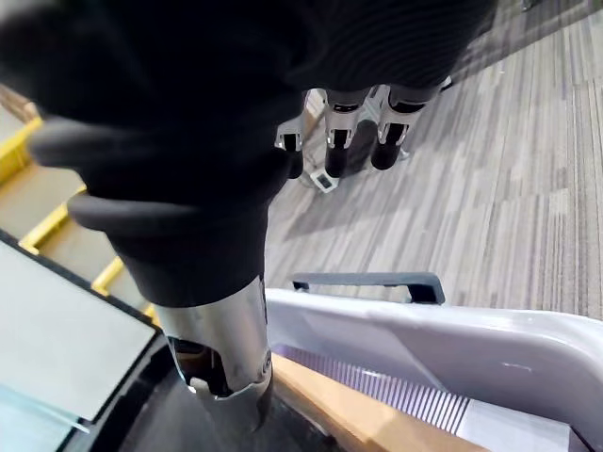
**How far away from the viewer does the spot at (362,245) sit?**
115.7 cm.

**What depth does the camera see the spot at (469,148) at?**
106.1 cm.

**How much farther from the viewer is the spot at (582,54) than the spot at (581,191)?**
26.6 cm.

**Depth-wise, how much farther is the spot at (207,404) than the spot at (158,285)?**
2.8 cm.

**What distance is there between the spot at (469,148) and the spot at (581,191)?**
45.0 cm.

**Work out how far the spot at (453,340) is from the camera's viewpoint.**
16.2 cm.

**How far are the spot at (453,340) and the spot at (207,404) from each other?**
13.7 cm.

